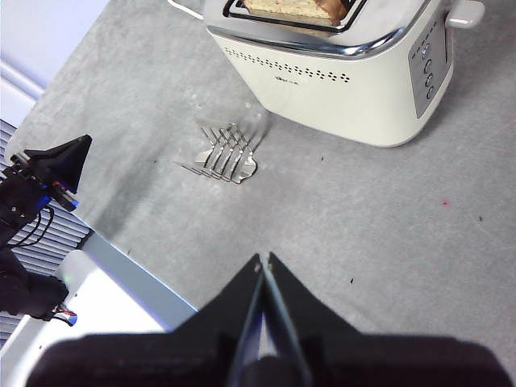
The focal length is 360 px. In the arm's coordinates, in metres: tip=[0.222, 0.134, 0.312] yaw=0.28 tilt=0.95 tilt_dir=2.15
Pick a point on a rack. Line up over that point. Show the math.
Rack: at (226, 153)
Going straight down, the gripper lands at: (374, 360)
Offset right in the picture ≈ -0.176 m
Offset up in the picture ≈ 0.286 m
Picture right, in the arm's axes = (cos(yaw), sin(yaw)) = (cos(0.28), sin(0.28)) = (0.961, 0.276)
Picture up, in the arm's axes = (-sin(yaw), cos(yaw)) = (-0.276, 0.961)
Move = offset right × picture right + offset up × picture up = -0.176 × (0.961, 0.276) + 0.286 × (-0.276, 0.961) = (-0.248, 0.226) m
Target = tip + move = (0.222, 0.134) + (-0.248, 0.226) = (-0.026, 0.360) m
Length of the move = √((-0.248)² + 0.226²) = 0.336 m
Lined up already (within 0.02 m)? 0.336 ≥ 0.02, so no
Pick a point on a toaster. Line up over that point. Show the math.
Toaster: at (338, 72)
Going straight down, the gripper lands at: (374, 360)
Offset right in the picture ≈ 0.018 m, ignoring height (the point only appears left of the landing spot because of the viewpoint)
Offset up in the picture ≈ 0.225 m
Picture right, in the arm's axes = (cos(yaw), sin(yaw)) = (cos(0.28), sin(0.28)) = (0.961, 0.276)
Picture up, in the arm's axes = (-sin(yaw), cos(yaw)) = (-0.276, 0.961)
Move = offset right × picture right + offset up × picture up = 0.018 × (0.961, 0.276) + 0.225 × (-0.276, 0.961) = (-0.045, 0.221) m
Target = tip + move = (0.222, 0.134) + (-0.045, 0.221) = (0.177, 0.355) m
Length of the move = √((-0.045)² + 0.221²) = 0.226 m
Lined up already (within 0.02 m)? 0.226 ≥ 0.02, so no
